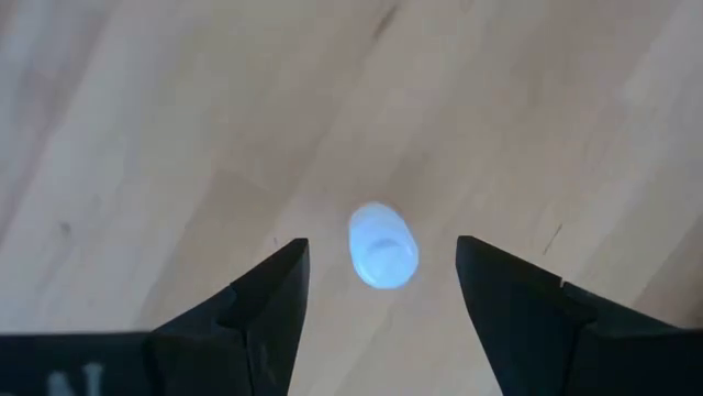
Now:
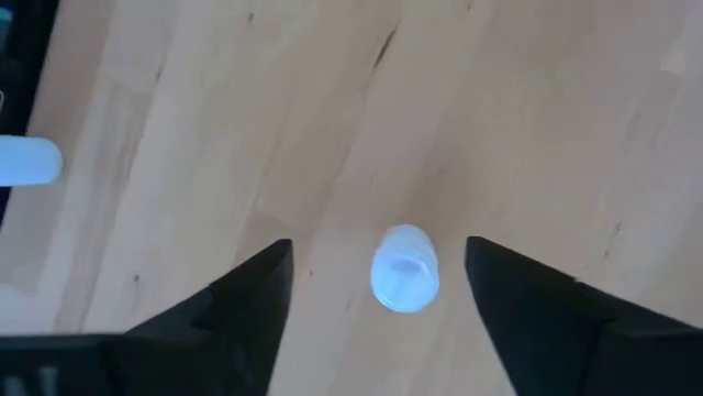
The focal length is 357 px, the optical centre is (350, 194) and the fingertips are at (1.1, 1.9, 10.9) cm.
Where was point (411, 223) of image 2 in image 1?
[385, 203]
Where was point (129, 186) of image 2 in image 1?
[57, 131]
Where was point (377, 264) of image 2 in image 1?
[355, 240]
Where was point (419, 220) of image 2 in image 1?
[392, 199]
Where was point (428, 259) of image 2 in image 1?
[408, 238]
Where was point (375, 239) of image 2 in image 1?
[346, 212]
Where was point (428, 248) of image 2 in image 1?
[405, 227]
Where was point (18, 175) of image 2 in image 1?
out of view
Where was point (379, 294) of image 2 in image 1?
[361, 271]
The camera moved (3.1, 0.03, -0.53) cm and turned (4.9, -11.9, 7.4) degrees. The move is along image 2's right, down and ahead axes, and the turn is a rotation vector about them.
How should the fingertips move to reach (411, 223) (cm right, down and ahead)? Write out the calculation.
Match in image 1: (385, 203)
Lens distortion: small
Corrected for the turn = (385, 203) rotated by (-4.9, 11.9, -7.4) degrees = (466, 225)
Parallax in x = 466 - 411 = 55 px
Pixels from centre = 466 - 350 = 116 px
Depth = (focal length · move right - pixels from centre · move ahead) / parallax = (357 · 3.1 - 116 · (-0.53)) / 55 = (1106.7 - (-61.48)) / 55 = 1168.18 / 55 = 21.2 cm
Right of the camera = (x - centre x) · depth / focal length = (411 - 350) · 21.2 / 357 = 3.6 cm
Down from the camera = (y - centre y) · depth / focal length = (223 - 194) · 21.2 / 357 = 1.7 cm
Offset = (right, down, depth) - fingertips = (3.6, 1.7, 21.2) - (1.1, 1.9, 10.9) = (2.5, -0.2, 10.3) cm
Between the fingers? no
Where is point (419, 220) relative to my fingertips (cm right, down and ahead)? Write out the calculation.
Match in image 1: (392, 199)
Lens distortion: small
Corrected for the turn = (392, 199) rotated by (-4.9, 11.9, -7.4) degrees = (473, 220)
Parallax in x = 473 - 419 = 54 px
Pixels from centre = 473 - 350 = 123 px
Depth = (focal length · move right - pixels from centre · move ahead) / parallax = (357 · 3.1 - 123 · (-0.53)) / 54 = (1106.7 - (-65.19)) / 54 = 1171.89 / 54 = 21.7 cm
Right of the camera = (x - centre x) · depth / focal length = (419 - 350) · 21.7 / 357 = 4.2 cm
Down from the camera = (y - centre y) · depth / focal length = (220 - 194) · 21.7 / 357 = 1.6 cm
Offset = (right, down, depth) - fingertips = (4.2, 1.6, 21.7) - (1.1, 1.9, 10.9) = (3.1, -0.3, 10.8) cm
Between the fingers? no
